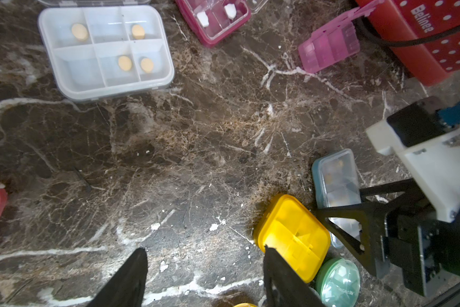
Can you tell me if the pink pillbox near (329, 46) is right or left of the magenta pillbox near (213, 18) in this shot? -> right
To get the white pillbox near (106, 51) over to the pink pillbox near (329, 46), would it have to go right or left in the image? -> right
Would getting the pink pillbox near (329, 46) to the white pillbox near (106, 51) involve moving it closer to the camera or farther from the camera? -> closer
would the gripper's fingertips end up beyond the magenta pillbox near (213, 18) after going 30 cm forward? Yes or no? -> yes
